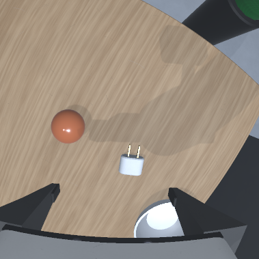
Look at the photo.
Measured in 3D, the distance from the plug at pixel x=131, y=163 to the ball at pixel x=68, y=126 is 3.8 inches.
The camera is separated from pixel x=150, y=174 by 11.0 inches.
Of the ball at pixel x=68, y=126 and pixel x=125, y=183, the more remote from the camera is pixel x=125, y=183.
